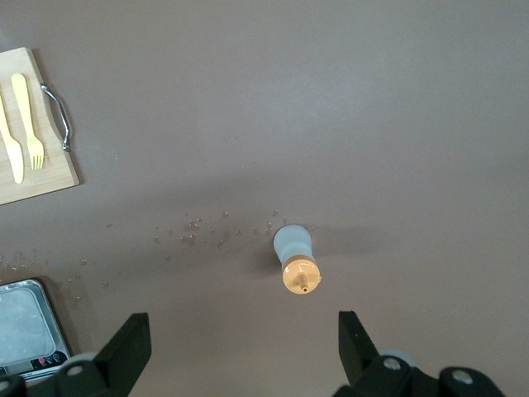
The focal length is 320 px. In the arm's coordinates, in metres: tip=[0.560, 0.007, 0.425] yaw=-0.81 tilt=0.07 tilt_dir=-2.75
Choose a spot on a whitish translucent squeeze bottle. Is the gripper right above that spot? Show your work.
Whitish translucent squeeze bottle: at (293, 243)
Spot straight below the gripper: (264, 189)
Gap right in the image ≈ 0.047 m
Gap up in the image ≈ -0.075 m
Image right, in the arm's axes = (cos(yaw), sin(yaw)) = (cos(-0.81), sin(-0.81)) = (0.689, -0.724)
Image up, in the arm's axes = (-sin(yaw), cos(yaw)) = (0.724, 0.689)
Move = gap right × image right + gap up × image up = 0.047 × (0.689, -0.724) + (-0.075) × (0.724, 0.689) = (-0.022, -0.086) m
Goal = tip + move = (0.560, 0.007) + (-0.022, -0.086) = (0.538, -0.079) m
Length of the move = √((-0.022)² + (-0.086)²) = 0.089 m
Lined up (within 0.02 m)? 0.089 ≥ 0.02, so no
